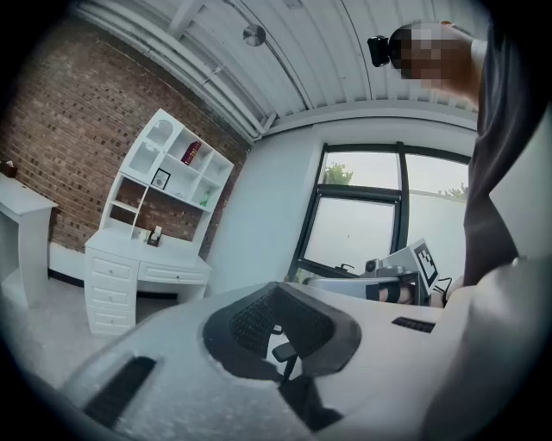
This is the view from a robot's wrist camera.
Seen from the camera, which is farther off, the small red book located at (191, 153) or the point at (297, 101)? point at (297, 101)
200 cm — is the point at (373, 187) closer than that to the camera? yes
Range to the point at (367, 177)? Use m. 1.255
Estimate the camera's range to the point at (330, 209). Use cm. 135.0
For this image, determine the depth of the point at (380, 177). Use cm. 117.5
